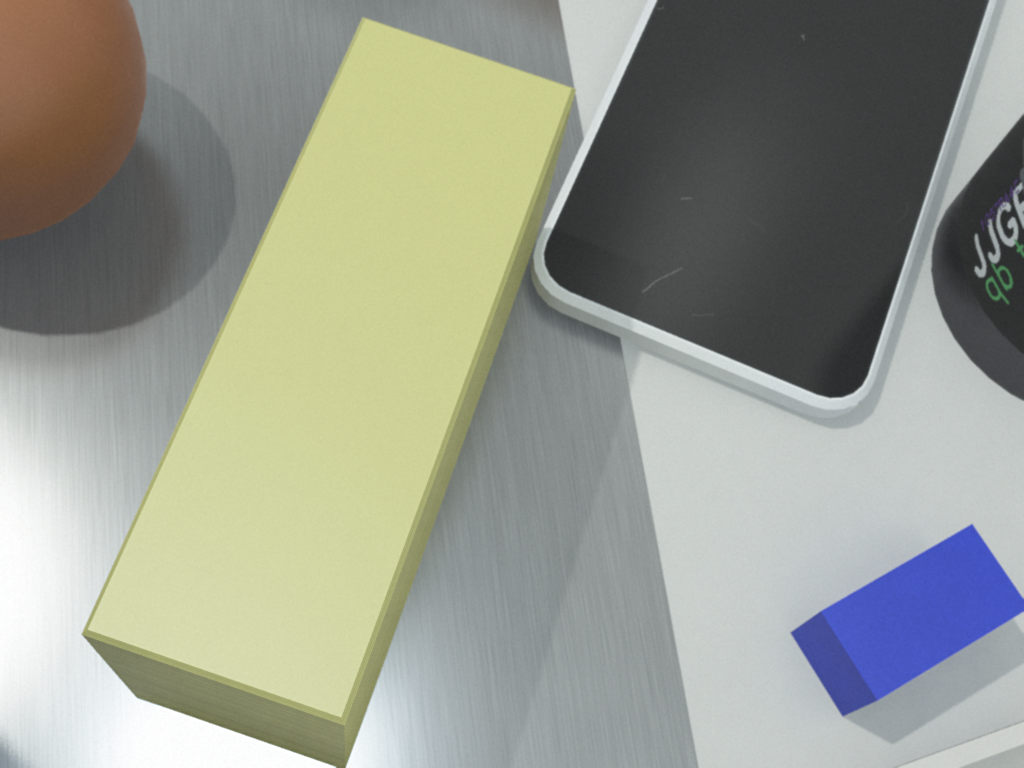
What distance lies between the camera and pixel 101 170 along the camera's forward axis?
0.260m

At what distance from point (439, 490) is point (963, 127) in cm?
16.6

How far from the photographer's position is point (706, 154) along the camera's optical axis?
303 millimetres

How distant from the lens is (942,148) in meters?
0.311

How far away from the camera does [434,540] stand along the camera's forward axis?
10.67 inches

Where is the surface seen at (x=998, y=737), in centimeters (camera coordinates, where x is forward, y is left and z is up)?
(25.2, -9.1, -6.6)

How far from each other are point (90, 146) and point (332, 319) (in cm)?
6.6

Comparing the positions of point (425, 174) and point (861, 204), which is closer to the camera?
point (425, 174)

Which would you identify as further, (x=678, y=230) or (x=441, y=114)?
(x=678, y=230)

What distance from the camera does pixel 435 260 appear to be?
0.751 feet

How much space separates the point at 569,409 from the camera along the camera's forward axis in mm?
285

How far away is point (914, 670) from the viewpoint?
252 millimetres

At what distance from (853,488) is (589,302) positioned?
0.068 m

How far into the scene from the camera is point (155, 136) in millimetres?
299

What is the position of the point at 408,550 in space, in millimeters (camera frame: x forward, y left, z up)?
(211, 16, -26)

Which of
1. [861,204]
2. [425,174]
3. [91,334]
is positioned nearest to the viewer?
[425,174]

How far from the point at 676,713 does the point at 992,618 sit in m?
0.063

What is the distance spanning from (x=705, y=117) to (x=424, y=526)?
12.6cm

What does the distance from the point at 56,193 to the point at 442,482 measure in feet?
0.297

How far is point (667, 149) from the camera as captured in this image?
0.303 m

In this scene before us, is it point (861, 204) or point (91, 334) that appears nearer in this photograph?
point (91, 334)

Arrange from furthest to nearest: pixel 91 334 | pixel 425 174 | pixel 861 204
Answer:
pixel 861 204, pixel 91 334, pixel 425 174

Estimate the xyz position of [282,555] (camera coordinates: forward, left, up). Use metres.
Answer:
(0.207, 0.035, -0.026)
